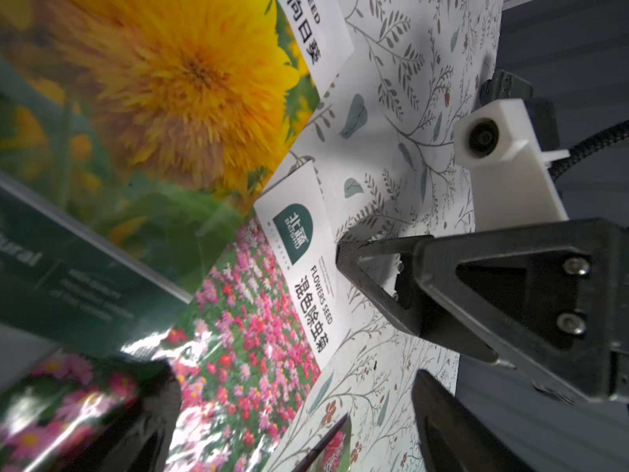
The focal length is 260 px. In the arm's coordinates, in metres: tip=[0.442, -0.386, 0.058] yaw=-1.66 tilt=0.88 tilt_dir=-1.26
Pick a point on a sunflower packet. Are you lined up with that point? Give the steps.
Sunflower packet: pixel (142, 107)
Going straight down, the gripper lands at: (235, 349)
Gap right in the picture ≈ -0.031 m
Gap up in the picture ≈ 0.088 m
Picture right, in the arm's axes = (cos(yaw), sin(yaw)) = (cos(-1.66), sin(-1.66)) = (-0.089, -0.996)
Picture up, in the arm's axes = (-sin(yaw), cos(yaw)) = (0.996, -0.089)
Move = gap right × picture right + gap up × picture up = -0.031 × (-0.089, -0.996) + 0.088 × (0.996, -0.089) = (0.090, 0.023) m
Goal = tip + move = (0.442, -0.386) + (0.090, 0.023) = (0.532, -0.363) m
Distance to move = √(0.090² + 0.023²) = 0.093 m
Lined up (within 0.02 m)? 0.093 ≥ 0.02, so no
